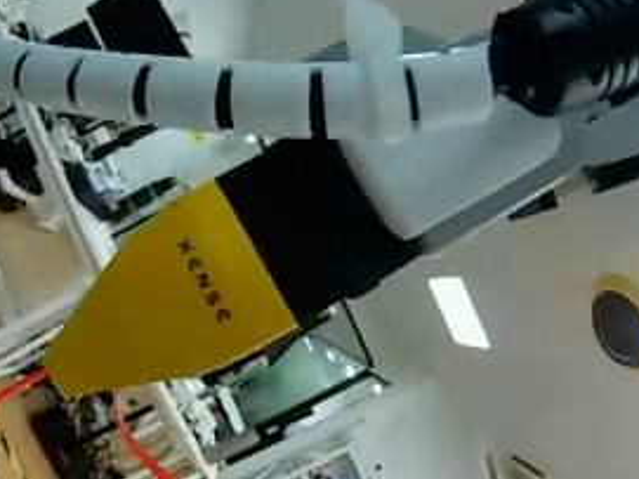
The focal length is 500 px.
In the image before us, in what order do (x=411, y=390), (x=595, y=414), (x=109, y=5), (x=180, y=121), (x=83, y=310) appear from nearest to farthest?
(x=180, y=121) < (x=83, y=310) < (x=109, y=5) < (x=595, y=414) < (x=411, y=390)

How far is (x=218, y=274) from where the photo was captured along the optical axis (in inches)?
2.92

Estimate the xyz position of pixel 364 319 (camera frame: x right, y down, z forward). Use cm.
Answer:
(53.1, 91.8, 574.7)

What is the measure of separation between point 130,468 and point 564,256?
111.02 inches

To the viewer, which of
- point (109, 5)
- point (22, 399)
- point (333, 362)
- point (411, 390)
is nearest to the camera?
point (22, 399)

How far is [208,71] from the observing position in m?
0.05

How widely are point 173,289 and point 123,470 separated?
307.8cm

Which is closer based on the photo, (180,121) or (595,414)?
(180,121)

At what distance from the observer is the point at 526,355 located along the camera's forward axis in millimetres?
2977

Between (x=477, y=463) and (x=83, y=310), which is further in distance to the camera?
(x=477, y=463)

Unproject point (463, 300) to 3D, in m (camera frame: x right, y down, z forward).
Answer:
(1.078, 0.422, 3.585)

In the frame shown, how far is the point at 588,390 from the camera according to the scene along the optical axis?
2429 mm

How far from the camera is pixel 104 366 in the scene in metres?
0.08

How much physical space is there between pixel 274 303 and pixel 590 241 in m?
2.42

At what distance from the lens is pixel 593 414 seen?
2427mm

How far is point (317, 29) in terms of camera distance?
148.47 inches

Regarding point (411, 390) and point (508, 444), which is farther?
point (411, 390)

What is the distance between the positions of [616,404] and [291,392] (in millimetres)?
4112

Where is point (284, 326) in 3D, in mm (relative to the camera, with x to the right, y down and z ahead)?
(-5, 13, 74)

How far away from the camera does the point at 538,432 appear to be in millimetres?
3085

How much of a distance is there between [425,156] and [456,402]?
4698 millimetres

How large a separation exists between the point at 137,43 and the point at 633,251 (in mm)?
2424

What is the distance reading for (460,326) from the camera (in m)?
3.76
